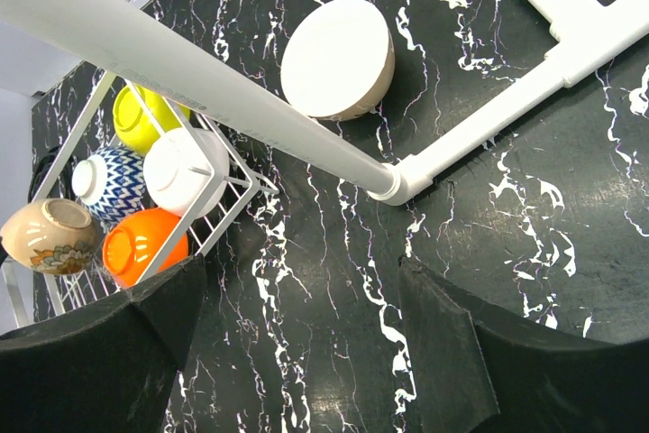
Which way should the gripper move sideways to get away from the white bowl @ (x=176, y=184), left or right? Answer: right
Are my jaws positioned on the left of the orange bowl @ (x=139, y=234)? Answer yes or no. Answer: no
do the fingertips overshoot the orange bowl @ (x=139, y=234) when the gripper goes 20 in forward? Answer yes or no. Answer: yes
